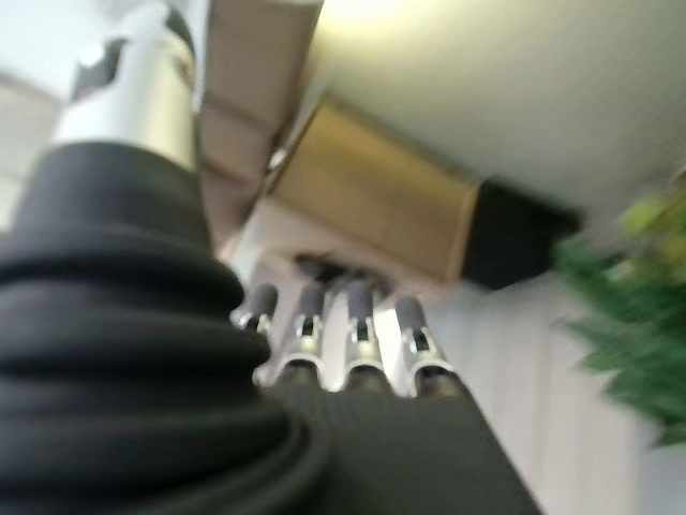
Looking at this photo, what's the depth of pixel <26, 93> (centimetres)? 50.4 centimetres
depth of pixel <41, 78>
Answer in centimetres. 47.8 centimetres
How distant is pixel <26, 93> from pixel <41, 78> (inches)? 2.1 inches
